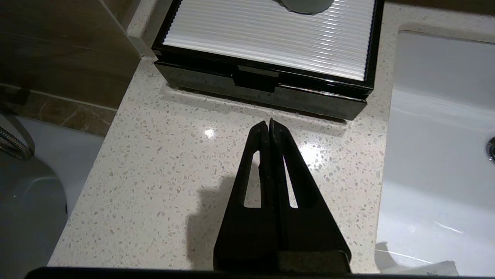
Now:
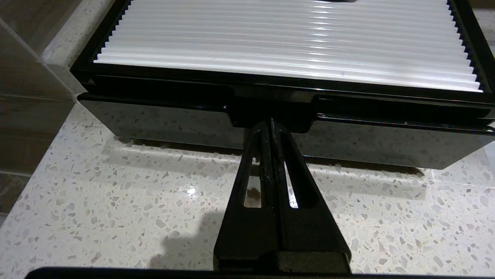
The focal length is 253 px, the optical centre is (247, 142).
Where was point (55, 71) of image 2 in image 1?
[133, 40]
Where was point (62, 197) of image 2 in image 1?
[139, 116]
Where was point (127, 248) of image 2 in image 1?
[175, 145]
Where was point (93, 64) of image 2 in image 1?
[162, 45]
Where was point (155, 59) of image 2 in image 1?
[196, 45]
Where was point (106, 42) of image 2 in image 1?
[168, 31]
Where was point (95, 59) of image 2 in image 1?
[163, 42]
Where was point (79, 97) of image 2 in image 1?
[154, 62]
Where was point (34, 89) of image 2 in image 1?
[117, 48]
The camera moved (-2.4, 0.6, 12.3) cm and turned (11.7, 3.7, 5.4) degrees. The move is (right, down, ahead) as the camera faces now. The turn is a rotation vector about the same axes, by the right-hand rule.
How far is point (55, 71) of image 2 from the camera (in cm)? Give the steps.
Same point in image 1: (133, 40)
Lens distortion: small
Without the rotation = (133, 40) rotated by (-11.7, -3.7, -5.4) degrees = (113, 105)
Shift in x = 113 - 55 = 58 px
Pixels from centre = 113 - 247 = -134 px
Depth = (focal length · move right - pixels from centre · move ahead) / shift = (253 · (-2.4) - (-134) · 12.3) / 58 = (-607.2 - (-1648.2)) / 58 = 1041 / 58 = 17.9 cm
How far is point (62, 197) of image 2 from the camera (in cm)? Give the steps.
Same point in image 1: (139, 116)
Lens distortion: small
Without the rotation = (139, 116) rotated by (-11.7, -3.7, -5.4) degrees = (119, 179)
Shift in x = 119 - 62 = 57 px
Pixels from centre = 119 - 247 = -128 px
Depth = (focal length · move right - pixels from centre · move ahead) / shift = (253 · (-2.4) - (-128) · 12.3) / 57 = (-607.2 - (-1574.4)) / 57 = 967.2 / 57 = 17.0 cm
